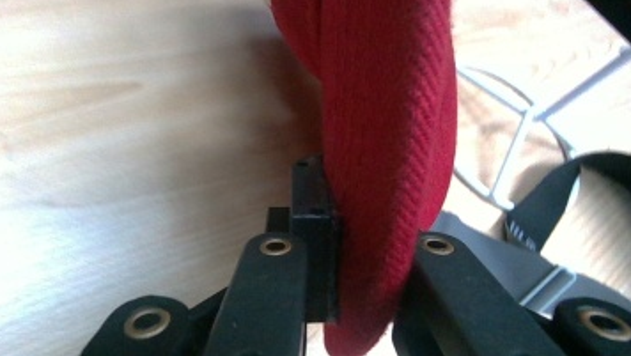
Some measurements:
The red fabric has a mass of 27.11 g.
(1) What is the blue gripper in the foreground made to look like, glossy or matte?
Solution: The gripper is black rather than blue, and it looks mostly matte.
(2) What distance is point (334, 286) from the camera at? [millimetres] A rough figure will do. Number only.
Solution: 87
(3) Taking point (178, 124) as the closer one, how much farther is point (467, 48)? [millimetres] A rough figure will do. Number only.
Solution: 143
(4) Tell me the distance between the camera and the red fabric @ (383, 139). [millimetres] A rough figure will do. Number only.
Solution: 71
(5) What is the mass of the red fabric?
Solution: The red fabric has a mass of 27.11 g.
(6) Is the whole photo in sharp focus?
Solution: No, the photo looks soft and somewhat blurry.
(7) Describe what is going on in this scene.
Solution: A black gripper is at a piece of red knitted fabric above a pale wooden surface. To the right there is a white wire-like object, along with a dark strap and a grey item.
